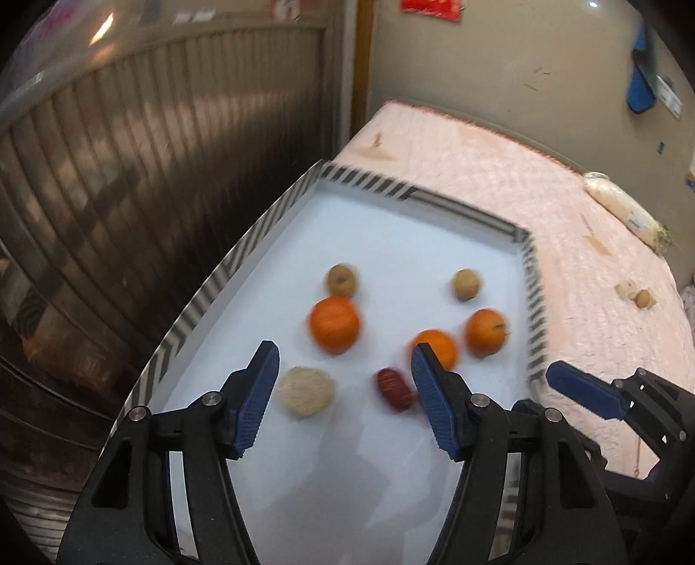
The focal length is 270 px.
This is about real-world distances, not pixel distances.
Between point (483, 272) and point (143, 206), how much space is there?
33.6 cm

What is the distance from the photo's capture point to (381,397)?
0.151 metres

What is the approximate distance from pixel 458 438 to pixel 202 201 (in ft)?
1.156

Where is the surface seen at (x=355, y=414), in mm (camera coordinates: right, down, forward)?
(7, 77, 144)

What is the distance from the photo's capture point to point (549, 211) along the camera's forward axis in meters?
0.302

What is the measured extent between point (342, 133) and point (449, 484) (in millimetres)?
771

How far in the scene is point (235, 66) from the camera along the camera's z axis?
240 mm

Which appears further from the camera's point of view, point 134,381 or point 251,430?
point 134,381

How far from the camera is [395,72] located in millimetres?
573

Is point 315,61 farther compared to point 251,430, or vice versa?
point 315,61

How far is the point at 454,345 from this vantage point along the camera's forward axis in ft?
0.487

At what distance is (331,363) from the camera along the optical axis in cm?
16.3

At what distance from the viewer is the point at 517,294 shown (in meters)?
0.201

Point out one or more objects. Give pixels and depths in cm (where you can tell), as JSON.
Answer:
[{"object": "white bag", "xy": [626, 213]}, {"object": "ribbed metal shutter", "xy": [109, 196]}, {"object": "white tray", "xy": [391, 244], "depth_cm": 22.8}]

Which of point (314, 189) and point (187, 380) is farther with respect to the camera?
point (314, 189)

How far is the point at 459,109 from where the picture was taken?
59.2cm

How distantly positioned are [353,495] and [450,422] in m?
0.094

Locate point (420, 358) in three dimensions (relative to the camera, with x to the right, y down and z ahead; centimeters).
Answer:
(3.2, 3.1, 10.5)
